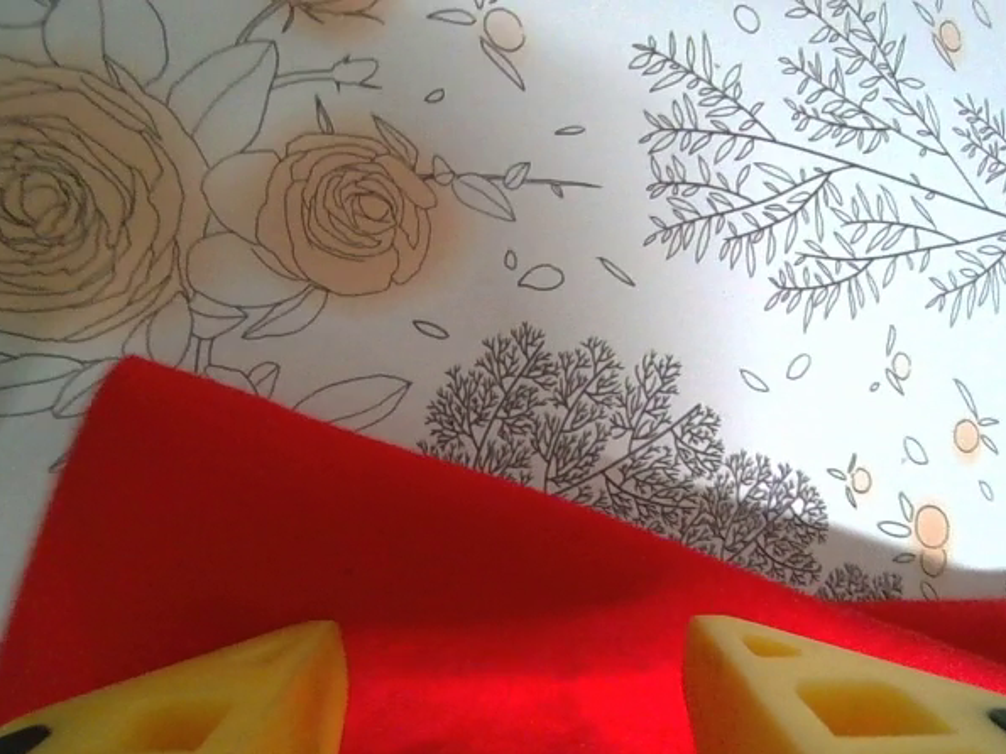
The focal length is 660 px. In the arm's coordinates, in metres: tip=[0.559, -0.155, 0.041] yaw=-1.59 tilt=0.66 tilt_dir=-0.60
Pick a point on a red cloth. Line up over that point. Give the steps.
Red cloth: at (514, 621)
Going straight down, the gripper lands at: (489, 631)
Offset right in the image ≈ 0.004 m
Offset up in the image ≈ 0.001 m
Image right, in the arm's axes = (cos(yaw), sin(yaw)) = (cos(-1.59), sin(-1.59)) = (-0.019, -1.000)
Image up, in the arm's axes = (-sin(yaw), cos(yaw)) = (1.000, -0.019)
Move = offset right * image right + offset up * image up = 0.004 * (-0.019, -1.000) + 0.001 * (1.000, -0.019) = (0.001, -0.004) m
Goal = tip + move = (0.559, -0.155) + (0.001, -0.004) = (0.560, -0.159) m
Length of the move = sqrt(0.001^2 + (-0.004)^2) = 0.004 m
Lined up to begin with (within 0.02 m)? 0.004 < 0.02, so yes
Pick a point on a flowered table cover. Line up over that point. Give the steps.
Flowered table cover: at (672, 266)
Going straight down, the gripper lands at: (489, 631)
Offset right in the image ≈ 0.039 m
Offset up in the image ≈ 0.063 m
Image right, in the arm's axes = (cos(yaw), sin(yaw)) = (cos(-1.59), sin(-1.59)) = (-0.019, -1.000)
Image up, in the arm's axes = (-sin(yaw), cos(yaw)) = (1.000, -0.019)
Move = offset right * image right + offset up * image up = 0.039 * (-0.019, -1.000) + 0.063 * (1.000, -0.019) = (0.062, -0.040) m
Goal = tip + move = (0.559, -0.155) + (0.062, -0.040) = (0.621, -0.195) m
Length of the move = sqrt(0.062^2 + (-0.040)^2) = 0.074 m
Lined up to begin with (within 0.02 m)? 0.074 >= 0.02, so no
